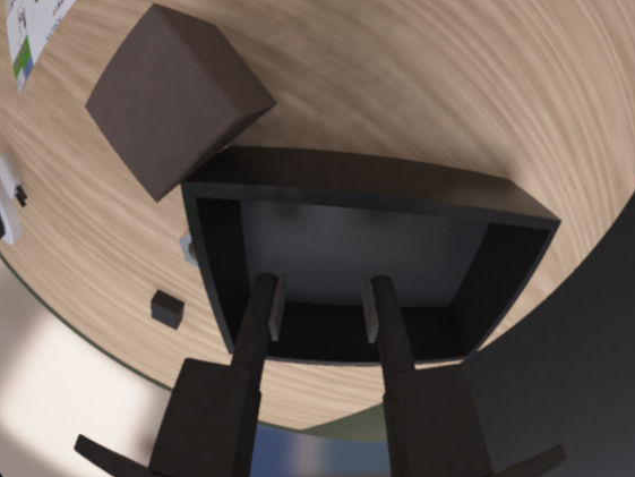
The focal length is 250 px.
How much distance separates the camera from the tray at x=345, y=245?
Answer: About 0.133 m
Between the tray at x=345, y=245 and the block at x=174, y=98, how far is it?
Answer: About 0.104 m
Estimate the distance between the camera and the block at x=174, y=98.
Answer: About 0.055 m
Depth difference? the point at x=135, y=209 vs. the point at x=377, y=17.
Answer: About 0.057 m
the depth at the point at x=317, y=245?
Answer: About 0.134 m
How far is the point at x=521, y=345 from where the picture was taken?
Answer: About 0.383 m
Depth to the point at x=558, y=237, please.
Answer: About 0.127 m
what is distance of the point at x=573, y=82 to the camera
Answer: About 0.069 m
